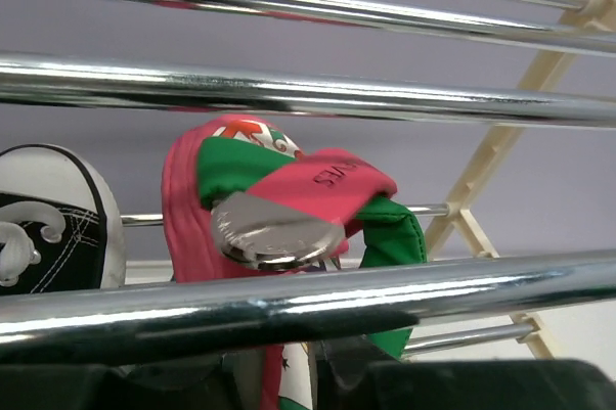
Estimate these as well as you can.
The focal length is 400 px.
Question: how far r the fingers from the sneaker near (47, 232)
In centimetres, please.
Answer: It measures 12.3cm.

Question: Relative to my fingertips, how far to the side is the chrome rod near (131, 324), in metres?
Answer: 0.016m to the left to line up with the chrome rod near (131, 324).

